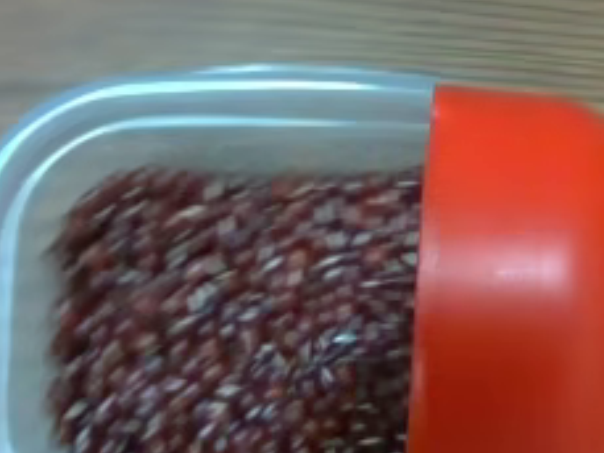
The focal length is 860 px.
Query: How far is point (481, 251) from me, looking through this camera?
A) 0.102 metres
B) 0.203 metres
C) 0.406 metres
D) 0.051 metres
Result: A) 0.102 metres
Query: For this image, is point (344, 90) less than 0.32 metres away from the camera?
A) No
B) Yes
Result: B) Yes
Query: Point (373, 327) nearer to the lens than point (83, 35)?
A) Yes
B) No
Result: A) Yes
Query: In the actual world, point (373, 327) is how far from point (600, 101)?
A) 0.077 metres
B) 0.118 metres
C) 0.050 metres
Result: B) 0.118 metres
